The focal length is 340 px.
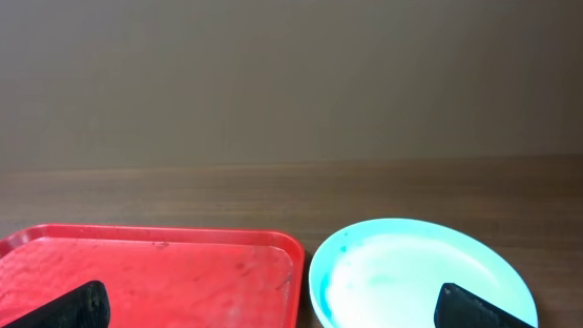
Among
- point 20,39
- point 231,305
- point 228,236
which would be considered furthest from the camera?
point 20,39

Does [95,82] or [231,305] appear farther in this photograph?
[95,82]

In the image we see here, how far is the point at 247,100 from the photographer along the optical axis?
1.857 feet

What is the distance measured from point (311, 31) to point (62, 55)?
0.419m

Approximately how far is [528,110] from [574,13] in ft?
0.443

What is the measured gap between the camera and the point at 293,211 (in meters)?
0.462

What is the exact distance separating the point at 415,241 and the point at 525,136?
1.077ft

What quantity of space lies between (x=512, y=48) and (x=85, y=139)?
72.4cm

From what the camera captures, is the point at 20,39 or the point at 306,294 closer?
the point at 306,294

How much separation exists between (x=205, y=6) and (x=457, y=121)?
42.8 cm

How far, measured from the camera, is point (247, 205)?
48.3cm

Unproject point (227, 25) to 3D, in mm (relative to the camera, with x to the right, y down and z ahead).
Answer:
(-98, -209, 516)

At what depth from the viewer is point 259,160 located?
24.13 inches

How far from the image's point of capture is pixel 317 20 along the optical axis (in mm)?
504

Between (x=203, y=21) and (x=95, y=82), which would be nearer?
(x=203, y=21)

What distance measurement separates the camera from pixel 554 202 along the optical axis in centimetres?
44.9

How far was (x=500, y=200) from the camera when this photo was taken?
460 mm

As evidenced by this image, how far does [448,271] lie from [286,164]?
330 mm

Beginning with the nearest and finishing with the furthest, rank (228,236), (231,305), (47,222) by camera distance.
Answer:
(231,305), (228,236), (47,222)

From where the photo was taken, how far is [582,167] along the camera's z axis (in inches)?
20.82

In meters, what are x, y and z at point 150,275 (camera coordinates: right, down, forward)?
(-0.152, 0.121, 0.355)

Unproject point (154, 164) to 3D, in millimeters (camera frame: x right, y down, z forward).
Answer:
(-261, 1, 635)

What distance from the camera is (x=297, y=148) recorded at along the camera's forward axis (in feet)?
1.962
